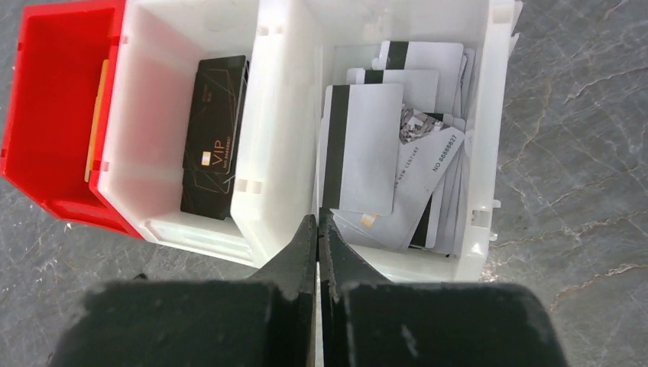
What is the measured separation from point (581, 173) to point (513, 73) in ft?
0.242

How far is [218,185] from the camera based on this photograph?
261mm

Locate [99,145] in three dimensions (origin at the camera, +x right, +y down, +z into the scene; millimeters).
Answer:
(-153, -27, 226)

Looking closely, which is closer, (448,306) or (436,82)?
(448,306)

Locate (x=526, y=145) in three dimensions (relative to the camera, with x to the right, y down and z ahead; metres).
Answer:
(0.127, -0.024, 0.205)

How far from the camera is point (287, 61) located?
0.183 m

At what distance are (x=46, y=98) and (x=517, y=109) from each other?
37.3 centimetres

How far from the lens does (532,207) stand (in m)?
0.201

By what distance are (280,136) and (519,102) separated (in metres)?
0.153

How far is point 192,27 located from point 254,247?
0.564ft

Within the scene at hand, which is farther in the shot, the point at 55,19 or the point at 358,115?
the point at 55,19

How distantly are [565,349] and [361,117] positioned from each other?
0.606ft

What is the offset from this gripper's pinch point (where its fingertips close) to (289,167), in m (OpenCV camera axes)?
(-0.018, -0.027, 0.051)

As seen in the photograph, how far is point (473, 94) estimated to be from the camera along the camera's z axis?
0.184 m

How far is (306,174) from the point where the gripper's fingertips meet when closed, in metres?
0.080

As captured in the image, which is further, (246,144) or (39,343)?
(39,343)

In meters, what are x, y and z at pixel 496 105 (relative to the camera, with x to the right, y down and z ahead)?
(0.075, -0.034, 0.142)

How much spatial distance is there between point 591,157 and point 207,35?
275 millimetres

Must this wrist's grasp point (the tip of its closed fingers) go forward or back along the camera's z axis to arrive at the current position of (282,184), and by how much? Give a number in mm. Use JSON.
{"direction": "forward", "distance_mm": 44}

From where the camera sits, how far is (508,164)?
20.8 cm

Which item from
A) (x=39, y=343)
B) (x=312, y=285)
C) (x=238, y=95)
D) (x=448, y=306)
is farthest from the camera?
(x=39, y=343)

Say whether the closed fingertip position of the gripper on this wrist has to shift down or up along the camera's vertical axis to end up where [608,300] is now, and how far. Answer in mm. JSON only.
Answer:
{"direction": "down", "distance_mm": 49}

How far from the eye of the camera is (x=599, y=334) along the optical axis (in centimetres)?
18.6

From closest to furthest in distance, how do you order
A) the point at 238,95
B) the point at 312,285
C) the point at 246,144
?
1. the point at 312,285
2. the point at 246,144
3. the point at 238,95

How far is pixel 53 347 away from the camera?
0.345 metres

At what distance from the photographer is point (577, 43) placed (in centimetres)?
20.0

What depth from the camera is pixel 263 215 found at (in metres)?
0.179
